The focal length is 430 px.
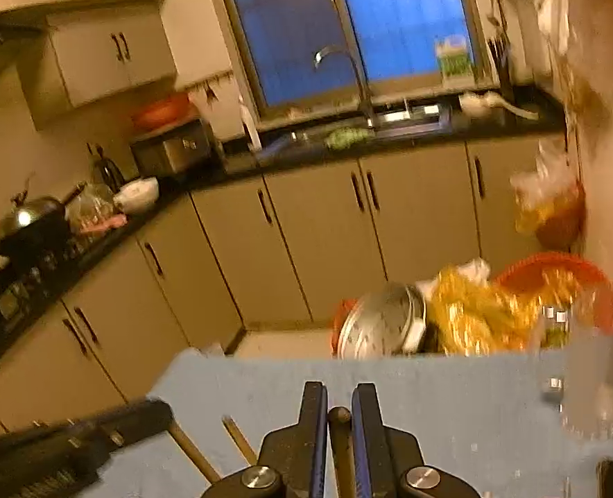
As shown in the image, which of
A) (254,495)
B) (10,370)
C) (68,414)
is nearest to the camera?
(254,495)

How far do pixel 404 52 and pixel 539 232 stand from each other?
112.6 cm

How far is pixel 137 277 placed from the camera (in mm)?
1399

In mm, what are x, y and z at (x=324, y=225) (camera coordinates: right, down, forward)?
(67, -88, 1578)

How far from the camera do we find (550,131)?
3.726 feet

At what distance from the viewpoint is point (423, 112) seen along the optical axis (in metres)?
1.637

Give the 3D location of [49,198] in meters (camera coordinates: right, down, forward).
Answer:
(-0.893, -0.192, 1.285)

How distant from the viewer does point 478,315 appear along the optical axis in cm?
80.8

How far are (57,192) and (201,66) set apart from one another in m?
0.926

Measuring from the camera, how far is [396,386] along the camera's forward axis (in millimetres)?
508

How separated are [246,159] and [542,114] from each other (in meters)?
1.156

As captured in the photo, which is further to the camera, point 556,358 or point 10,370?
point 10,370

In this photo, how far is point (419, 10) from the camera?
1.685m

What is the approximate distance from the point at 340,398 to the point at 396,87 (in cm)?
166.5

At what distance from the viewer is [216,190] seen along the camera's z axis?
1643 mm

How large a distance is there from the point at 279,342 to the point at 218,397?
4.233ft

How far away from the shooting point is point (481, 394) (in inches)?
17.82

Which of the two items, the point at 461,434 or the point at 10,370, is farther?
the point at 10,370

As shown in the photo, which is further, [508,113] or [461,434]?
[508,113]

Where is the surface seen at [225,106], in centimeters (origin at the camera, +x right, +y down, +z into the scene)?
(-41.4, -72.0, 204.8)

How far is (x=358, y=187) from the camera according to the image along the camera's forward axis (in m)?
1.461

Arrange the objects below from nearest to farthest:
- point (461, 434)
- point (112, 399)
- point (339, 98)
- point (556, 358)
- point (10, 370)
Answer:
point (461, 434), point (556, 358), point (10, 370), point (112, 399), point (339, 98)

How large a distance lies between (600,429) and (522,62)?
5.067ft
